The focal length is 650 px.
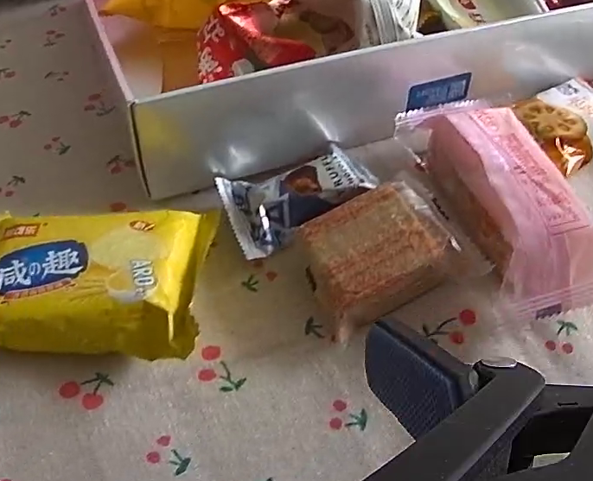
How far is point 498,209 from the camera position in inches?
7.86

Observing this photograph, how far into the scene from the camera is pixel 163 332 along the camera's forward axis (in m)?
0.18

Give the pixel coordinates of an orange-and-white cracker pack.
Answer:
[568,120]

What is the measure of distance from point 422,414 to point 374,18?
172 mm

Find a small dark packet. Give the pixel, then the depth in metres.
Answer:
(291, 198), 0.221 metres

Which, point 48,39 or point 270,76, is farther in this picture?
point 48,39

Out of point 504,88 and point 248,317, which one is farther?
point 504,88

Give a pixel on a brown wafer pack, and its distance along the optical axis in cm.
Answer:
[373,258], 19.9 cm

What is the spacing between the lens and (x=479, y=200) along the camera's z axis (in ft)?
0.68

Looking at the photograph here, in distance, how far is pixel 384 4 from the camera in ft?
0.79

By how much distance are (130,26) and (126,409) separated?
222 millimetres

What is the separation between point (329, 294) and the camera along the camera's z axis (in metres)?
0.20

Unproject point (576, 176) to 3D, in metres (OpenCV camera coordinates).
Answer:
(0.116, -0.023, 0.247)

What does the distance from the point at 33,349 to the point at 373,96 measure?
0.15m

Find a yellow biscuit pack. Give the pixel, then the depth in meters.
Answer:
(88,280), 0.187 meters

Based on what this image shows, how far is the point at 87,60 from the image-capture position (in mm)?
313

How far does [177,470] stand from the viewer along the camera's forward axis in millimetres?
173

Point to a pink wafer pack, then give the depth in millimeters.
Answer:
(520, 206), 196 millimeters

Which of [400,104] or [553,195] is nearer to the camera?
[553,195]

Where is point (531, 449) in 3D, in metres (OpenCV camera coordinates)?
(0.037, 0.033, 0.093)

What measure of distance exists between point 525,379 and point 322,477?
93 millimetres

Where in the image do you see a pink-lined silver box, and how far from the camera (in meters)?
(347, 94), 0.237 meters

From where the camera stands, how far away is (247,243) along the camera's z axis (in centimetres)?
22.1
